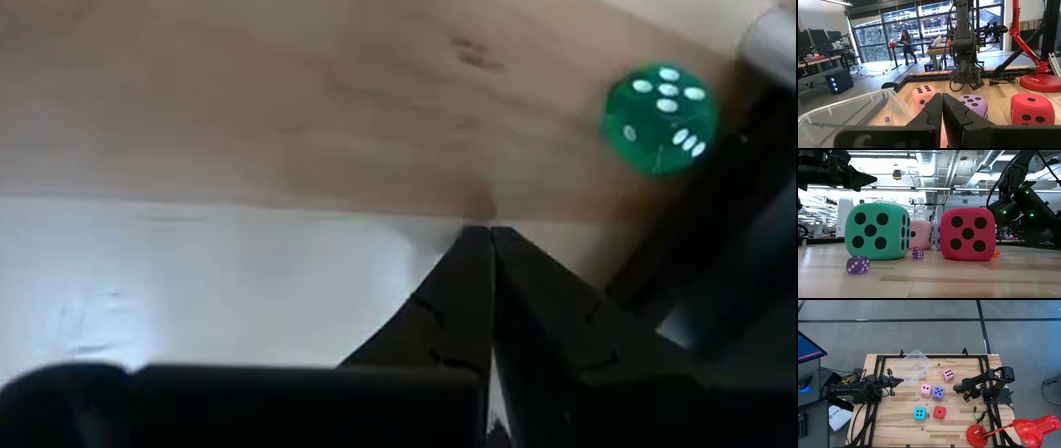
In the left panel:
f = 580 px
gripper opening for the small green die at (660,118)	1.9cm
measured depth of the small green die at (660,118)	10.1cm
